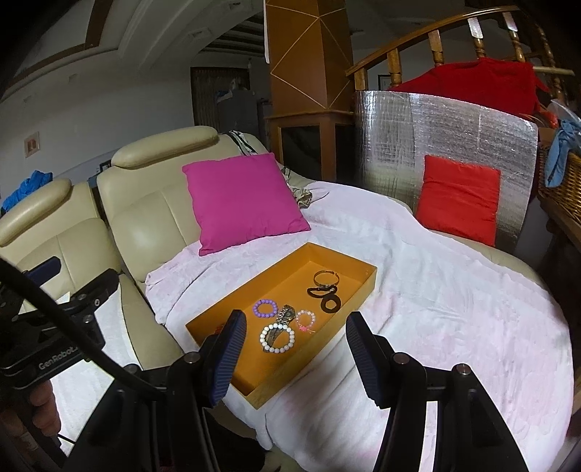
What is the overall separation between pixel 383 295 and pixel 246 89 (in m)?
5.030

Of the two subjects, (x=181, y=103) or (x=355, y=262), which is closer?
(x=355, y=262)

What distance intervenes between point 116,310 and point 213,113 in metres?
4.691

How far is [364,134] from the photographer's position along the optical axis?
106.3cm

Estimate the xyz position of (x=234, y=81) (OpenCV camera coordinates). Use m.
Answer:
(-1.254, -3.682, 3.510)

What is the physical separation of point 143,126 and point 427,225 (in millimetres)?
4440

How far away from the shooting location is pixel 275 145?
1.222 meters

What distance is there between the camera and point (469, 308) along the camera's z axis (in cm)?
38.8

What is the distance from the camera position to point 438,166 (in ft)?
2.767

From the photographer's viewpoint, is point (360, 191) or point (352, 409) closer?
point (352, 409)

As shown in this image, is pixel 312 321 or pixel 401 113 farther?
pixel 401 113

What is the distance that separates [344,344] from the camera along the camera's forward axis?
0.372 m

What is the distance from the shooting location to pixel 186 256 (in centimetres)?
69.1

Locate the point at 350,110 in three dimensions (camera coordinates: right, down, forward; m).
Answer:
(0.324, -0.831, 1.051)

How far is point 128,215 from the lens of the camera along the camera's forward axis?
25.25 inches

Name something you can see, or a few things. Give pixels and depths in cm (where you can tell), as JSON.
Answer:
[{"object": "metal bangle", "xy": [326, 278]}, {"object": "small pink bracelet", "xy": [305, 320]}, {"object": "white bead bracelet", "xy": [278, 338]}, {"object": "magenta cushion", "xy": [243, 200], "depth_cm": 72.8}, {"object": "purple bead bracelet", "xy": [264, 308]}, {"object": "red cushion", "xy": [458, 198], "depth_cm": 76.1}]

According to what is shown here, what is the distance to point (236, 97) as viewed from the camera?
354.5 cm

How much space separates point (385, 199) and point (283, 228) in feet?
1.423
